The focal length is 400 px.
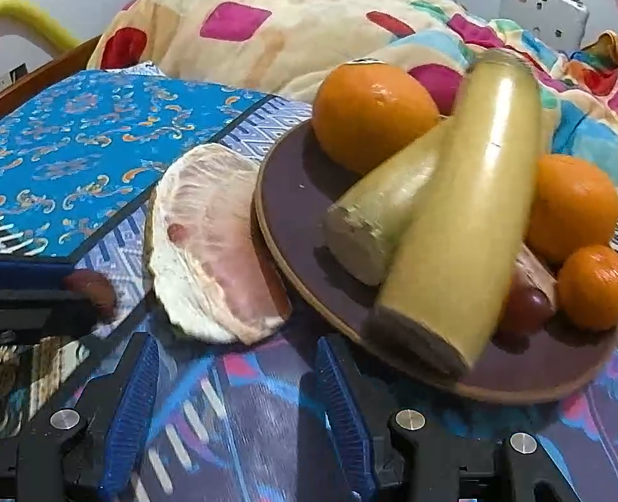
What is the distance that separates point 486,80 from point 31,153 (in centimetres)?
26.5

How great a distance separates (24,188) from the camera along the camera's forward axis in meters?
0.185

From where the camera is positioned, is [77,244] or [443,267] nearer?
[443,267]

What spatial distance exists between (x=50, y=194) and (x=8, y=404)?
0.125 metres

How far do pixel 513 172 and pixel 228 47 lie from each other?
0.461 meters

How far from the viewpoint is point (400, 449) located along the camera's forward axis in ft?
0.245

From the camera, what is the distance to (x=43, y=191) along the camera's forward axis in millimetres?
186

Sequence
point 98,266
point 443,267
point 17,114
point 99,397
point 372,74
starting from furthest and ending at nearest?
point 17,114 → point 372,74 → point 98,266 → point 443,267 → point 99,397

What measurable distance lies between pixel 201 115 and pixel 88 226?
0.396 feet

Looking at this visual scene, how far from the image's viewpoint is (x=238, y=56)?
18.01 inches

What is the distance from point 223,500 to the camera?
0.100 m

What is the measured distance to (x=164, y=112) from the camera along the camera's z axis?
0.254 meters

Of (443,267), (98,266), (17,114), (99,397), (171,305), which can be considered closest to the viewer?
(99,397)

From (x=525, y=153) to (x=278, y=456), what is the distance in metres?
0.125

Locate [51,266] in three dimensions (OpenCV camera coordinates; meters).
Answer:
(-0.099, 0.006, 0.130)

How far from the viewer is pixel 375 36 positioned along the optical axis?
0.472 metres

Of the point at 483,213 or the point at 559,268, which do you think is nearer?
the point at 483,213

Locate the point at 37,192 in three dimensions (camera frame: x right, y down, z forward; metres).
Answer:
(-0.152, -0.034, 0.185)

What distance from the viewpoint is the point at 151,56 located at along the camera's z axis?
0.545 m

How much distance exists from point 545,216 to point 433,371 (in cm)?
10.0

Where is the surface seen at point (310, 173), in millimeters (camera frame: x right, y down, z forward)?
(1, -39, 199)

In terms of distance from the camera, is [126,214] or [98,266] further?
[126,214]

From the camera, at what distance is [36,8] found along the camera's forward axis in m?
0.860
